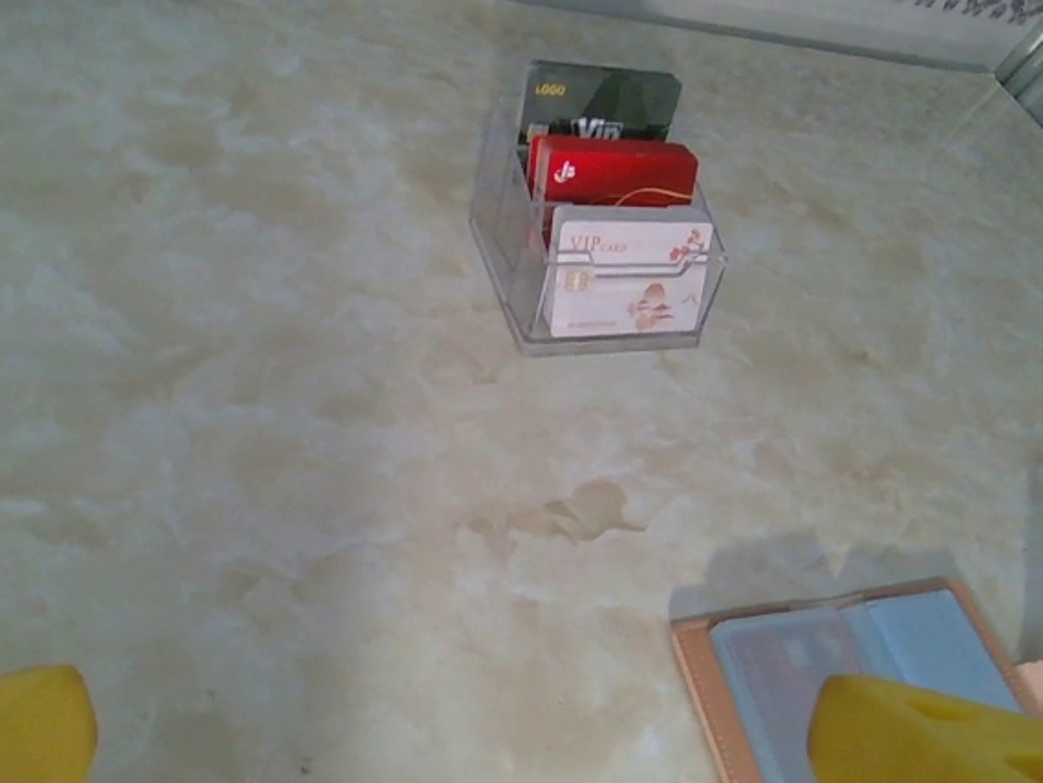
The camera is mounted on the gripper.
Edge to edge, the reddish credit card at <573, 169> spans 2.9 centimetres.
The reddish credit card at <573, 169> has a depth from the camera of 34.1 centimetres.
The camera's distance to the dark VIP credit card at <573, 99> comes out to 35.4 centimetres.
